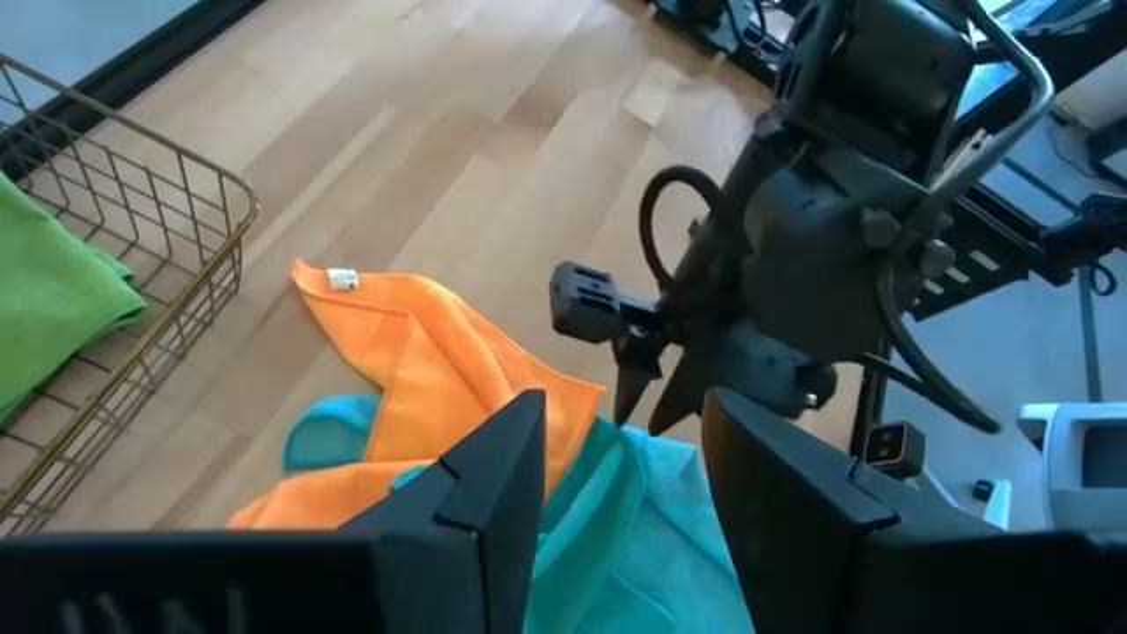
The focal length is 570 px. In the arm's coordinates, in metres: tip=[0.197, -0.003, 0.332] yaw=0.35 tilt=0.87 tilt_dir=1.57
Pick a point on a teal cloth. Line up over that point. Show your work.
Teal cloth: pixel (631, 569)
Going straight down, the gripper lands at: (400, 551)
Offset right in the picture ≈ 0.169 m
Offset up in the picture ≈ -0.010 m
Picture right, in the arm's axes = (cos(yaw), sin(yaw)) = (cos(0.35), sin(0.35)) = (0.939, 0.343)
Picture up, in the arm's axes = (-sin(yaw), cos(yaw)) = (-0.343, 0.939)
Move = offset right × picture right + offset up × picture up = 0.169 × (0.939, 0.343) + (-0.010) × (-0.343, 0.939) = (0.162, 0.049) m
Goal = tip + move = (0.197, -0.003) + (0.162, 0.049) = (0.359, 0.046) m
Length of the move = √(0.162² + 0.049²) = 0.169 m
Lined up to begin with (within 0.02 m)? 0.169 ≥ 0.02, so no
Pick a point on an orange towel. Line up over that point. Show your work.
Orange towel: pixel (412, 337)
Going straight down, the gripper lands at: (400, 551)
Offset right in the picture ≈ -0.013 m, ignoring height (the point only appears right of the landing spot because of the viewpoint)
Offset up in the picture ≈ 0.152 m
Picture right, in the arm's axes = (cos(yaw), sin(yaw)) = (cos(0.35), sin(0.35)) = (0.939, 0.343)
Picture up, in the arm's axes = (-sin(yaw), cos(yaw)) = (-0.343, 0.939)
Move = offset right × picture right + offset up × picture up = -0.013 × (0.939, 0.343) + 0.152 × (-0.343, 0.939) = (-0.064, 0.138) m
Goal = tip + move = (0.197, -0.003) + (-0.064, 0.138) = (0.133, 0.135) m
Length of the move = √((-0.064)² + 0.138²) = 0.152 m
Lined up to begin with (within 0.02 m)? 0.152 ≥ 0.02, so no
